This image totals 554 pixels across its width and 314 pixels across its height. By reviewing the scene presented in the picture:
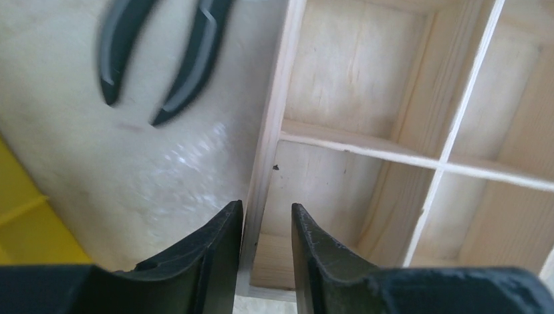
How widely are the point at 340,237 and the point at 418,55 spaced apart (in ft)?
0.393

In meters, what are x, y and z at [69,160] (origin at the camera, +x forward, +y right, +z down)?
(0.169, -0.121, 0.002)

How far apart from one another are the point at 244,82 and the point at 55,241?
139 mm

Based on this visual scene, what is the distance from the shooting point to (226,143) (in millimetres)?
172

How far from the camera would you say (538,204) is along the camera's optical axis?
0.511 ft

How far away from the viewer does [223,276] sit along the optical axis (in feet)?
0.340

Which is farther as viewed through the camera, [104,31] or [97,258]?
[97,258]

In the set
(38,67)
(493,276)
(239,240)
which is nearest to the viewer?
(493,276)

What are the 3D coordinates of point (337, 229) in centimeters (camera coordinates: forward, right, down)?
(18.8, 4.0, 4.7)

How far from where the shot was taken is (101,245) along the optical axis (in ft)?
0.605

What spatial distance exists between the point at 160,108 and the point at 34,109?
7.2cm

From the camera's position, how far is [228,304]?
0.116m

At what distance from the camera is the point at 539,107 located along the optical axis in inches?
6.44

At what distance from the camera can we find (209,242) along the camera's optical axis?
3.58 inches

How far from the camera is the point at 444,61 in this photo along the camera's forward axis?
0.462 ft

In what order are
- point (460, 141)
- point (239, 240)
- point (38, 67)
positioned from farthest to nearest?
point (460, 141), point (38, 67), point (239, 240)

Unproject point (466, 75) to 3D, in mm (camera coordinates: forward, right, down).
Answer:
(125, 83, -36)

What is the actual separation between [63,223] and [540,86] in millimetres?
296

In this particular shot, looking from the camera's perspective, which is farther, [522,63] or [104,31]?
[522,63]

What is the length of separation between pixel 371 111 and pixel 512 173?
0.258ft

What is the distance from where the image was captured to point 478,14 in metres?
0.123

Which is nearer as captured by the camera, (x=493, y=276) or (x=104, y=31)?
(x=493, y=276)

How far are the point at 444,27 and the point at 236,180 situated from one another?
5.53 inches
